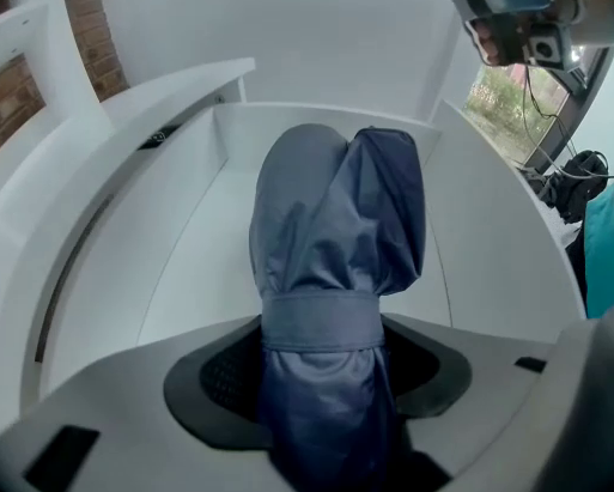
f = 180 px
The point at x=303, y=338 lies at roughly 9.0 centimetres from the camera.
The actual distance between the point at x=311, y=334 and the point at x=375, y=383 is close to 4.8 centimetres.
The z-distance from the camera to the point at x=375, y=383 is 8.6 centimetres.
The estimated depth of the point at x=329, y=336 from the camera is 8.7 centimetres.
